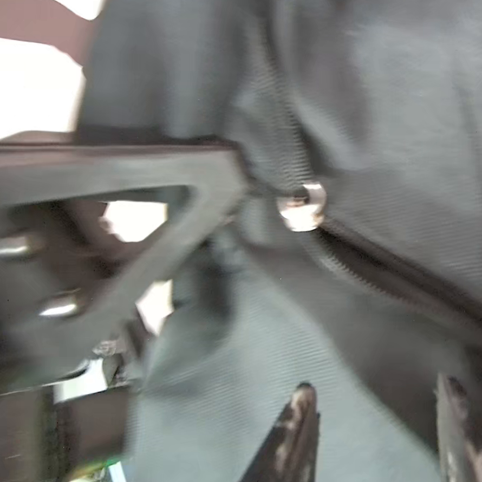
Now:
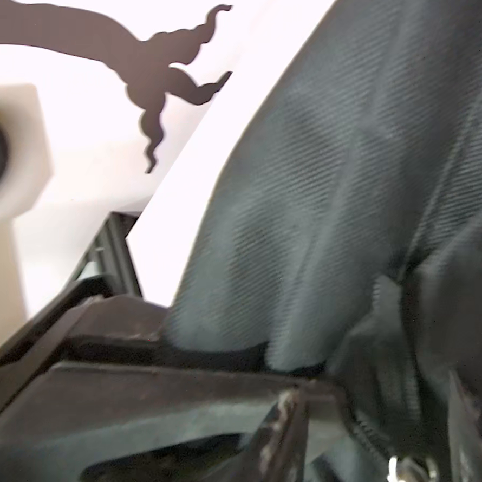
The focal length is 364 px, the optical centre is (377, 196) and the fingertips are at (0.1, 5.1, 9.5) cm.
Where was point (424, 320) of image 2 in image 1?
[288, 67]
